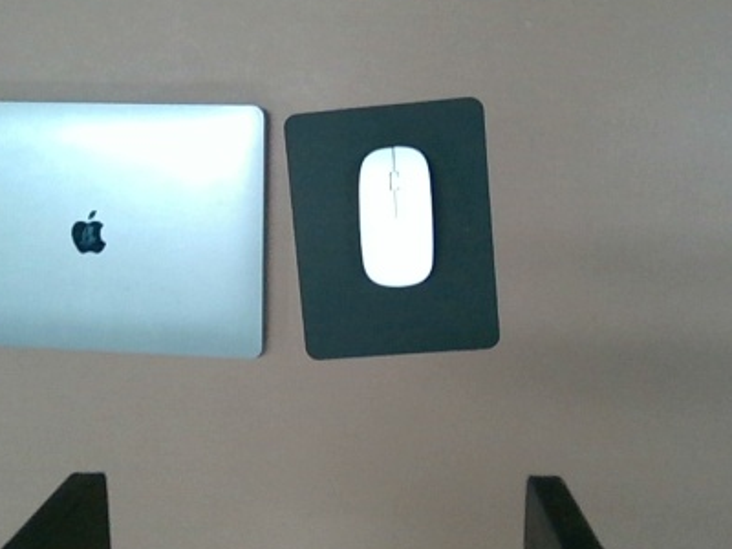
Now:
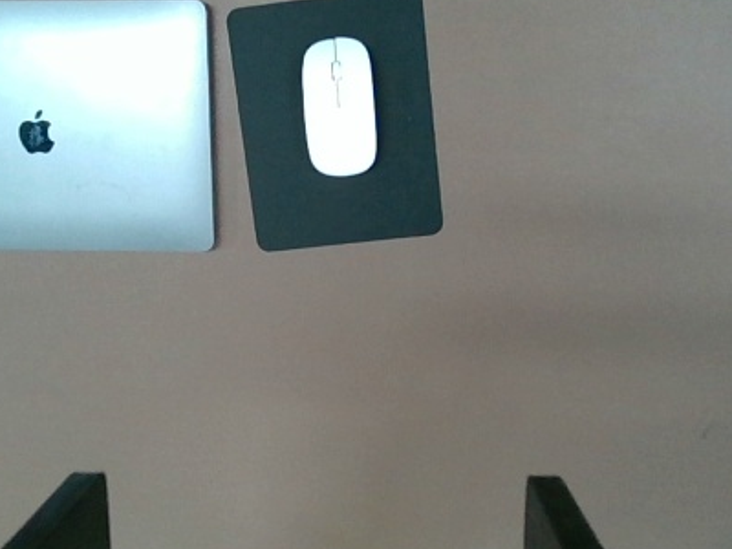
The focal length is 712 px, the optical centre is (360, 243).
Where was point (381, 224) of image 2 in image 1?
[435, 336]
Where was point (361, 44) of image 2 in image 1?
[420, 154]
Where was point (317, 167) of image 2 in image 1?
[371, 276]
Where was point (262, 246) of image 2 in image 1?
[311, 354]
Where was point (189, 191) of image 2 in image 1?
[238, 296]
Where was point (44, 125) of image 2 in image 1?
[97, 225]
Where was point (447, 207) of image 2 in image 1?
[504, 321]
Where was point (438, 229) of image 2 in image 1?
[494, 343]
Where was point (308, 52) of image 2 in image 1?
[365, 160]
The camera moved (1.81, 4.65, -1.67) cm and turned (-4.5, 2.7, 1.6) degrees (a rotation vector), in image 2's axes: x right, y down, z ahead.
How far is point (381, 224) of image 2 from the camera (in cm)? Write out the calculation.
Same point in image 1: (435, 336)
Lens distortion: small
With the camera's turn undone = (435, 336) rotated by (4.5, -2.7, -1.6) degrees = (403, 278)
Shift in y = 278 - 224 = 54 px
Pixels from centre = 278 - 243 = 35 px
Depth = (focal length × move down - pixels from centre × move ahead) / shift = (712 × 4.65 - 35 × (-1.67)) / 54 = (3310.8 - (-58.45)) / 54 = 3369.25 / 54 = 62.4 cm
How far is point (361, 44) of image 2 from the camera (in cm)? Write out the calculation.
Same point in image 1: (420, 154)
Lens distortion: small
With the camera's turn undone = (420, 154) rotated by (4.5, -2.7, -1.6) degrees = (384, 96)
Shift in y = 96 - 44 = 52 px
Pixels from centre = 96 - 243 = -147 px
Depth = (focal length × move down - pixels from centre × move ahead) / shift = (712 × 4.65 - (-147) × (-1.67)) / 52 = (3310.8 - 245.49) / 52 = 3065.31 / 52 = 58.9 cm
